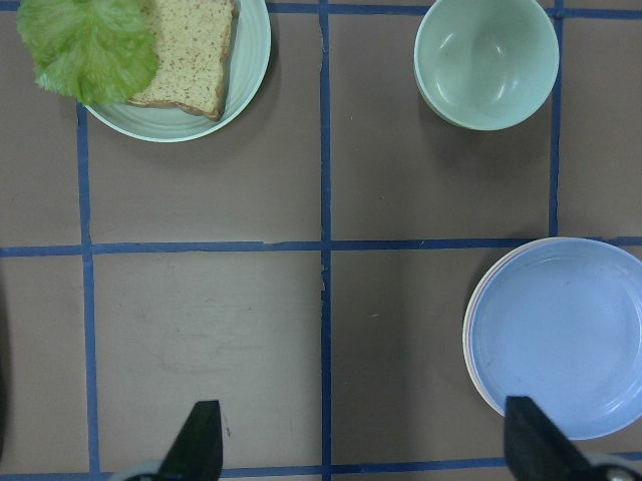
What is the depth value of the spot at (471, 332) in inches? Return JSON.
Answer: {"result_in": 18.4}
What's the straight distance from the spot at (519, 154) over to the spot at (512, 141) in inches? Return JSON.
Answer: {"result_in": 0.6}
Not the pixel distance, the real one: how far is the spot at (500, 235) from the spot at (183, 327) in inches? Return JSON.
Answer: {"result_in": 13.6}
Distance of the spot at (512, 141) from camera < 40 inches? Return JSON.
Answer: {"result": true}
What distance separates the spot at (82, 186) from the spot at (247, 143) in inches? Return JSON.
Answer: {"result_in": 6.7}
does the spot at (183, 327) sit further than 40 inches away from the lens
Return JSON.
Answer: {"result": false}
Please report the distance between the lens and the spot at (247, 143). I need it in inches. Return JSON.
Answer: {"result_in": 18.6}
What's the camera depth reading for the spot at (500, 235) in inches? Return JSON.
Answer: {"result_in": 19.3}
